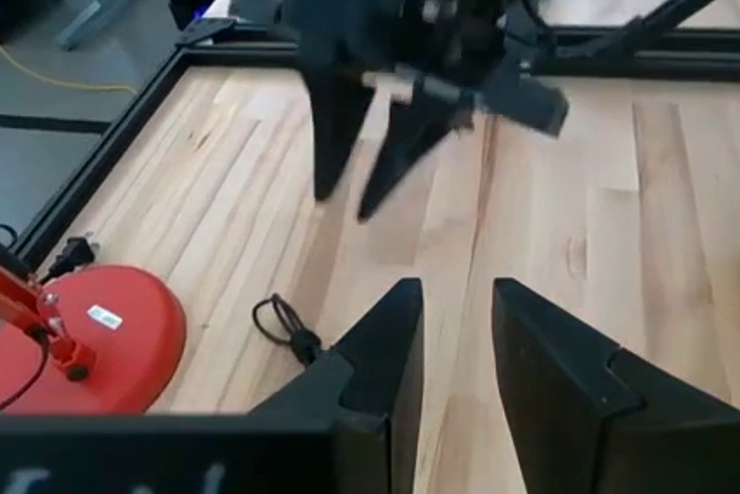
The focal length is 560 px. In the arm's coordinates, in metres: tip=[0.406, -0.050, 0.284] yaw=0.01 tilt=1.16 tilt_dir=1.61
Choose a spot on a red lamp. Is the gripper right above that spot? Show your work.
Red lamp: at (103, 314)
Going straight down, the gripper lands: below the picture
Offset right in the picture ≈ -0.269 m
Offset up in the picture ≈ 0.194 m
Picture right, in the arm's axes = (cos(yaw), sin(yaw)) = (cos(0.01), sin(0.01)) = (1.000, 0.010)
Picture up, in the arm's axes = (-sin(yaw), cos(yaw)) = (-0.010, 1.000)
Move = offset right × picture right + offset up × picture up = -0.269 × (1.000, 0.010) + 0.194 × (-0.010, 1.000) = (-0.271, 0.191) m
Target = tip + move = (0.406, -0.050) + (-0.271, 0.191) = (0.135, 0.141) m
Length of the move = √((-0.271)² + 0.191²) = 0.332 m
Lined up (within 0.02 m)? 0.332 ≥ 0.02, so no
